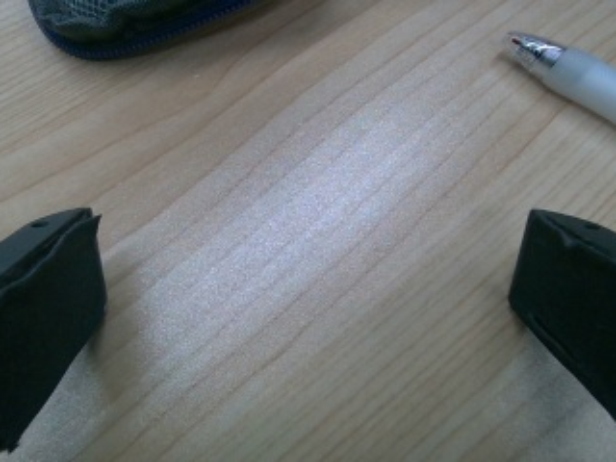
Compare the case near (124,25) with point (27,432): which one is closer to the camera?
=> point (27,432)
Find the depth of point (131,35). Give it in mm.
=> 113 mm
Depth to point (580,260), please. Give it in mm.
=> 74 mm
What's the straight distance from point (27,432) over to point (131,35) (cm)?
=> 10.1 cm
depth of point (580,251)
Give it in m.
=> 0.073 m
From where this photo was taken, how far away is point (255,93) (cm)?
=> 11.9 cm
